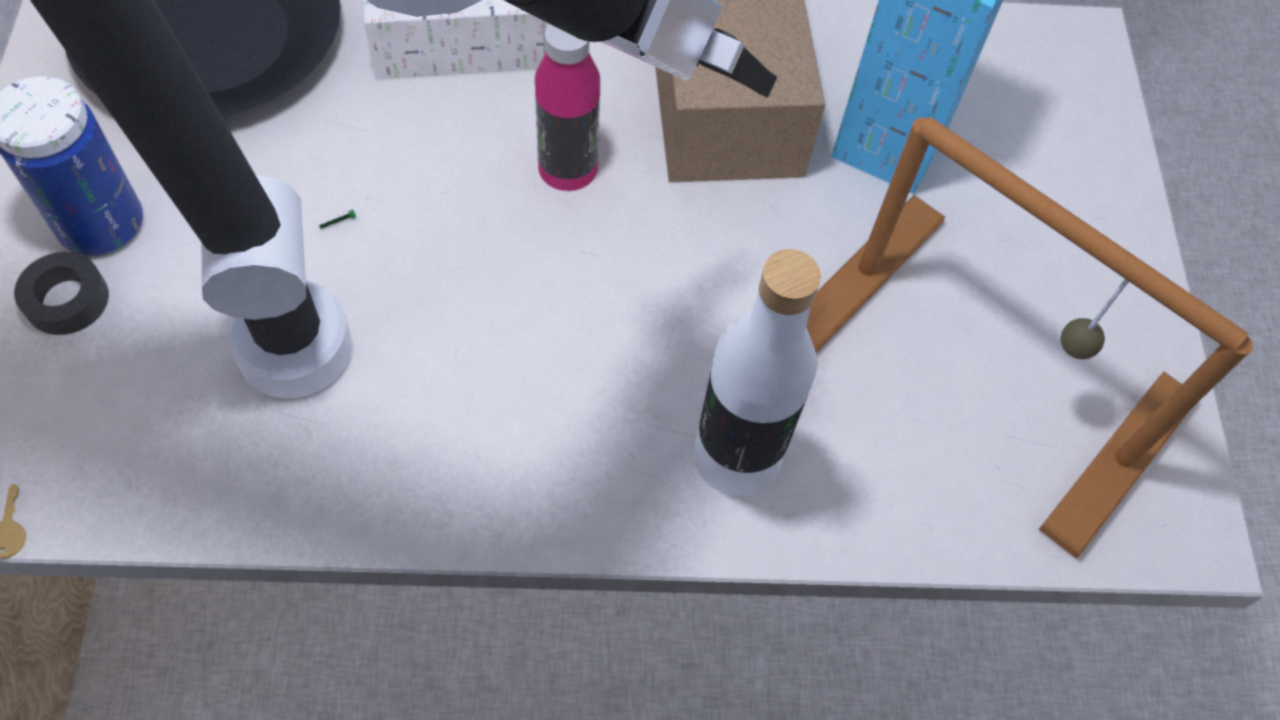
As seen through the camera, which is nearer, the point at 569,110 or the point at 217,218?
the point at 217,218

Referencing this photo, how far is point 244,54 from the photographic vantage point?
37.82 inches

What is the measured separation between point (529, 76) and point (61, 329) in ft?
1.310

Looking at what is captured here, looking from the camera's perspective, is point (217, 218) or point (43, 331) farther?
point (43, 331)

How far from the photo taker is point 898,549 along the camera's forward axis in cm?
79.4

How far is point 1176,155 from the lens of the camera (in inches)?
77.82

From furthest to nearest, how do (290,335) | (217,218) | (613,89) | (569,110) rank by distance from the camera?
(613,89) > (569,110) > (290,335) > (217,218)

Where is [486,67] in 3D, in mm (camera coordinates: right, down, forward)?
(-123, -235, 963)

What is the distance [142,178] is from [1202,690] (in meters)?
1.400

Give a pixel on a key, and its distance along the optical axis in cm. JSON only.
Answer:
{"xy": [11, 528], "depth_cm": 76.6}

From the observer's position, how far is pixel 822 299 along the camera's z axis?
0.869 metres

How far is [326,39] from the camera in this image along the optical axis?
0.948m

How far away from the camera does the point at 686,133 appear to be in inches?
34.43

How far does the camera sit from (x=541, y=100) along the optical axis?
2.752 feet

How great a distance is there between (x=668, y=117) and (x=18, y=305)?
47.8cm

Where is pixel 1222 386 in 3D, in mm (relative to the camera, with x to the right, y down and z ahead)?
(860, 39, 1772)

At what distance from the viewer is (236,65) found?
955mm

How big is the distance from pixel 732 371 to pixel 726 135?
26.3 centimetres
